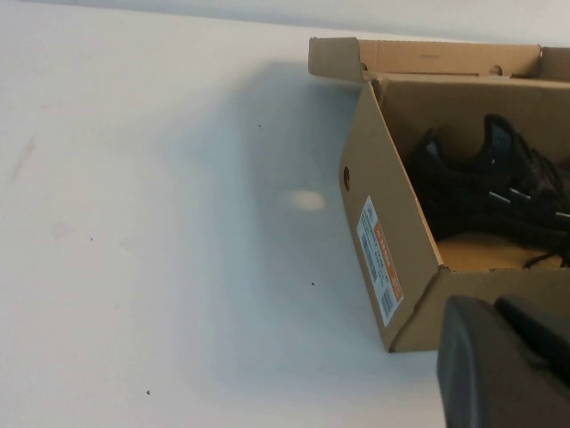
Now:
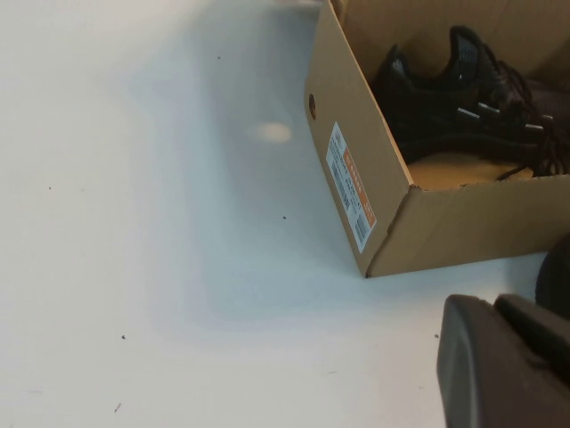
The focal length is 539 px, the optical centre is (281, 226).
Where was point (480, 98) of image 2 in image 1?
[511, 184]
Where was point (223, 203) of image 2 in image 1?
[253, 265]
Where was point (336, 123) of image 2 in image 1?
[369, 197]
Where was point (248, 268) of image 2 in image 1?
[272, 332]
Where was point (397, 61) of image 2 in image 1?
[432, 144]
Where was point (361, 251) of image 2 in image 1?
[386, 325]
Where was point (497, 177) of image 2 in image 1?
[525, 263]
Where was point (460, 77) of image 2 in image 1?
[493, 161]
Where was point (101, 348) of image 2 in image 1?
[123, 400]
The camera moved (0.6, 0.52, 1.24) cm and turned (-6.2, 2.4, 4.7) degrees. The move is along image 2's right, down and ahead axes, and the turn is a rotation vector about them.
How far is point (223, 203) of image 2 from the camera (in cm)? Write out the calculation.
Same point in image 1: (253, 265)
Lens distortion: small
Corrected for the turn = (253, 265) rotated by (6.2, -2.4, -4.7) degrees = (231, 210)
Shift in x = 231 - 223 = 8 px, too small to triangulate
Depth by eye ~ 48.1 cm
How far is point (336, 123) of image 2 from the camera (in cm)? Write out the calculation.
Same point in image 1: (369, 197)
Lens distortion: small
Corrected for the turn = (369, 197) rotated by (6.2, -2.4, -4.7) degrees = (342, 132)
Shift in y = 132 - 123 = 9 px, too small to triangulate
Depth by eye ~ 46.4 cm
